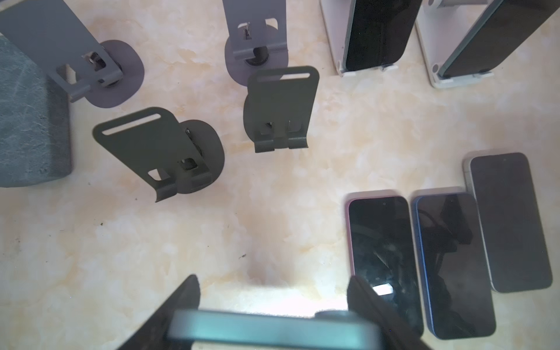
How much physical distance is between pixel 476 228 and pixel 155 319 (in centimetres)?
31.6

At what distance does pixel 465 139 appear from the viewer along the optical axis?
0.25 metres

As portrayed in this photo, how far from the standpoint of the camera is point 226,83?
25.2cm

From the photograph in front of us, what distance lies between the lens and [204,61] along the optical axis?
25.6 centimetres

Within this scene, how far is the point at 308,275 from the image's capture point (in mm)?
225

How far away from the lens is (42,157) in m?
0.21

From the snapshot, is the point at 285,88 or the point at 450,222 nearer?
the point at 285,88

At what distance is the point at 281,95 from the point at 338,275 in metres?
0.20

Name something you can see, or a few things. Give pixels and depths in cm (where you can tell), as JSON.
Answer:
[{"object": "blue-edged phone", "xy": [452, 264], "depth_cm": 22.0}, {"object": "teal-edged phone", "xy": [267, 328], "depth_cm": 5.5}, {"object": "pink-edged phone", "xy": [382, 260], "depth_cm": 22.1}, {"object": "pale-edged phone", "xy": [512, 221]}]

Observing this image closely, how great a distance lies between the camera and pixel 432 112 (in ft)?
0.82

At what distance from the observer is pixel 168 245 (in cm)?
22.8

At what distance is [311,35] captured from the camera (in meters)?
0.26

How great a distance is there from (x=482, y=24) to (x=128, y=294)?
0.45 meters

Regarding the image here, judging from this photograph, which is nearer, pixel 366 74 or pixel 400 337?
pixel 400 337

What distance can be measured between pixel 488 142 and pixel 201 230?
1.215 feet

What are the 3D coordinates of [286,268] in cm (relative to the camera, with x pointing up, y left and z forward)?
(-10.1, -1.5, 22.6)

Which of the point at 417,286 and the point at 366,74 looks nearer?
the point at 417,286

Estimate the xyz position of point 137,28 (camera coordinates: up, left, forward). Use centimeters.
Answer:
(18.3, 18.1, 26.1)
